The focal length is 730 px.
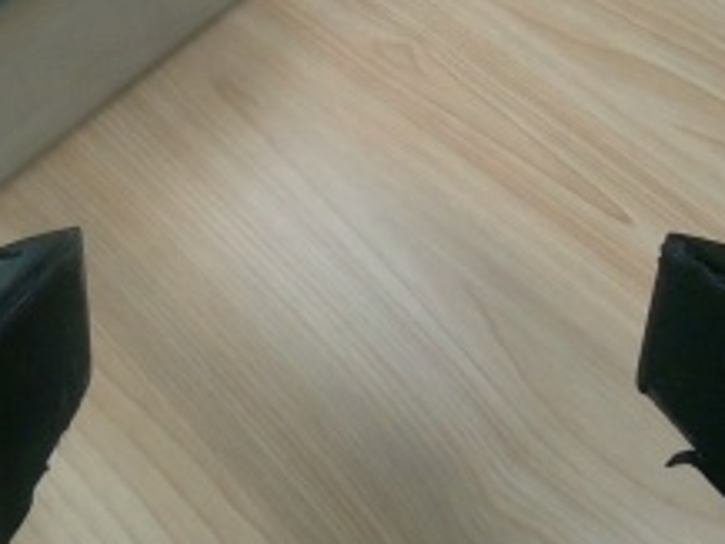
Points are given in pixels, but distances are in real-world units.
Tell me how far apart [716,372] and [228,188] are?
0.605 feet

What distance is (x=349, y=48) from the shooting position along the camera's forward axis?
27.4cm

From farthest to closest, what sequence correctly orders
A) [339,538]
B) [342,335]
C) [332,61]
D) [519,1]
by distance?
1. [519,1]
2. [332,61]
3. [342,335]
4. [339,538]

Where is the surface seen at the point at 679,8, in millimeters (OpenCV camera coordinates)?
(126, -105, 297)

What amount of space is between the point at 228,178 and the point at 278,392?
76 mm

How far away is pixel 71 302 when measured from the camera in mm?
87

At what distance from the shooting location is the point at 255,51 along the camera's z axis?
0.881 ft

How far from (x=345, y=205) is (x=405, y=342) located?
0.168 ft

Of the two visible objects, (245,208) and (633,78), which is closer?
(245,208)

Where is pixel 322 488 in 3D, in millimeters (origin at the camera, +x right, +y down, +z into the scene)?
(-12, 61, 208)

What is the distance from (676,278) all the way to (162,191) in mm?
186

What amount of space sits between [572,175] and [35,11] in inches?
7.14

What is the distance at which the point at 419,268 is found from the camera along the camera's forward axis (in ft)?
0.784

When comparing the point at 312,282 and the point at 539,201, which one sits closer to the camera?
the point at 312,282

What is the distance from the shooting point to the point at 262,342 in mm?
223

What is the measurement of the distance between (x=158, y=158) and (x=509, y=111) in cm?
12.7

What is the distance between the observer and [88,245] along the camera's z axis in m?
0.230

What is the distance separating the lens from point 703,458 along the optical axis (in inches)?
3.49

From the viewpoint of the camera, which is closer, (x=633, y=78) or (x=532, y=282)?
(x=532, y=282)

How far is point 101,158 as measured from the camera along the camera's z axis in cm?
24.4

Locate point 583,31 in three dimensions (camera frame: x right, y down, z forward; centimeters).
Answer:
(8.5, -9.4, 28.7)

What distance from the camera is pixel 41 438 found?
79 mm

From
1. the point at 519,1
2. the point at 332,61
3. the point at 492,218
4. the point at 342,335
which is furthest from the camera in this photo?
the point at 519,1
